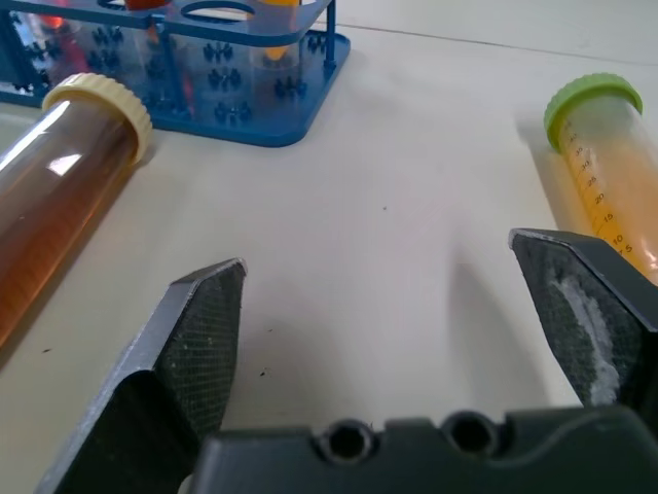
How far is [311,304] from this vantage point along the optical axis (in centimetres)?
11.7

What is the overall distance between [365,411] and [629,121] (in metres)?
0.150

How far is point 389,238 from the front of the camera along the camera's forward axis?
0.452ft

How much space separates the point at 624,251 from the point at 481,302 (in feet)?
0.155

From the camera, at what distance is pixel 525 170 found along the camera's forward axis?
0.579 feet

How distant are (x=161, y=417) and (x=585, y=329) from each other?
75 millimetres

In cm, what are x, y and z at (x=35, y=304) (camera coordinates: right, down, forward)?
(-8.3, 1.7, 11.4)

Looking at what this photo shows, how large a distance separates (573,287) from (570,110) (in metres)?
0.127

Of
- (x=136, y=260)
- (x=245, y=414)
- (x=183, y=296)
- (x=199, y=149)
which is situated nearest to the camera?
(x=183, y=296)

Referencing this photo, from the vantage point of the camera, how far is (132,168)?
0.158 metres

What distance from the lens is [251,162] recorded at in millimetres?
162

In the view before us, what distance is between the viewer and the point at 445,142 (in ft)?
0.607

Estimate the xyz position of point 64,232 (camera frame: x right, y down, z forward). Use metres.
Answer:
(-0.079, -0.004, 0.121)

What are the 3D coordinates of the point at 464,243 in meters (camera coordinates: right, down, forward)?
(0.049, -0.001, 0.141)

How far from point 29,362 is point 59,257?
32mm

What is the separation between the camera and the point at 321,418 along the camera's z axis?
3.81 inches

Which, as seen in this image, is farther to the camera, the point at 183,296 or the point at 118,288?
the point at 118,288

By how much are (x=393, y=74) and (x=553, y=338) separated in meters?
0.187

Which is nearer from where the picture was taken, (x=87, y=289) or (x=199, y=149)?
(x=87, y=289)

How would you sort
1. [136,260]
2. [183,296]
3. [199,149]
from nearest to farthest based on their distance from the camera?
1. [183,296]
2. [136,260]
3. [199,149]

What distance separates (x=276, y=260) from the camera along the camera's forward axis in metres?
0.127

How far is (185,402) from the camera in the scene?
6.6cm

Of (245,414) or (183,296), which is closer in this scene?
(183,296)
